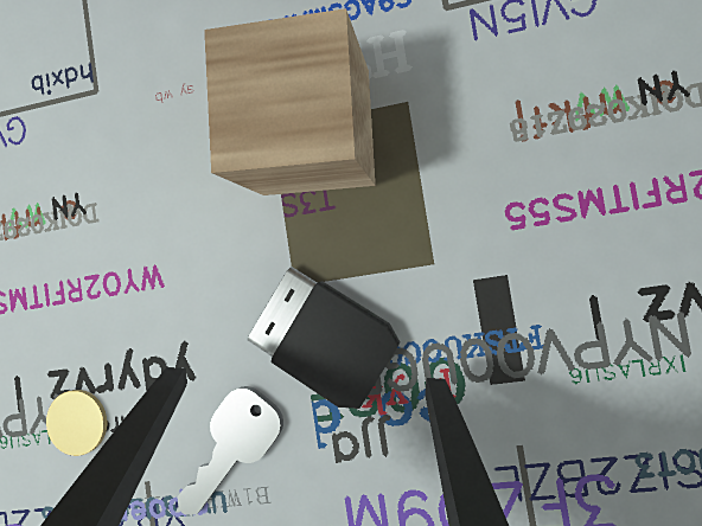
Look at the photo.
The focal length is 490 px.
front-most of the point at <648, 262>, the coin located at <76, 422>:
the point at <648, 262>
the key located at <234, 442> distance from viewpoint:
16.2 cm
range the plug located at <324, 339> to the point at <223, 514>:
7.1 cm
